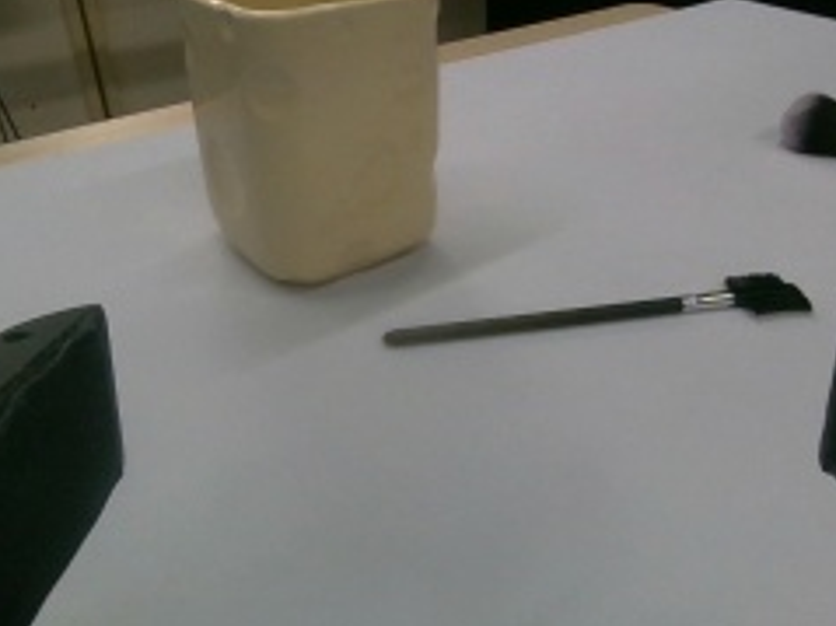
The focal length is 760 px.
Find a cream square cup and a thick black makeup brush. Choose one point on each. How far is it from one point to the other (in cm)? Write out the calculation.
Cream square cup: at (309, 33), depth ≈ 24.8 cm
Thick black makeup brush: at (823, 127), depth ≈ 39.6 cm
Offset in the image plane ≈ 25.3 cm
Depth offset = 39.6 - 24.8 = 14.8 cm
Straight-line distance = √(offset in the image plane² + depth offset²) = √(25.3² + 14.8²) = 29.3 cm
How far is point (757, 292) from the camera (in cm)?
29.2
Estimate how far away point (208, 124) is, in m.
0.294
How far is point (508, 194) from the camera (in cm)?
37.3
